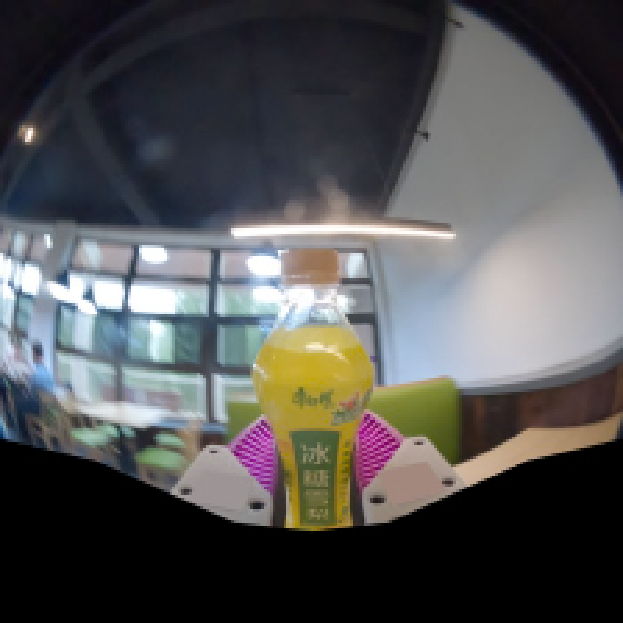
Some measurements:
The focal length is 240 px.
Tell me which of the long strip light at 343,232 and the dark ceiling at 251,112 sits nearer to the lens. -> The long strip light
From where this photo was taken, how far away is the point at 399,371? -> ~2.91 m
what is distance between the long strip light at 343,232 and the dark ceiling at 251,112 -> ~1.86 m
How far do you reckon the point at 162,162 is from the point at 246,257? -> ~1.91 m
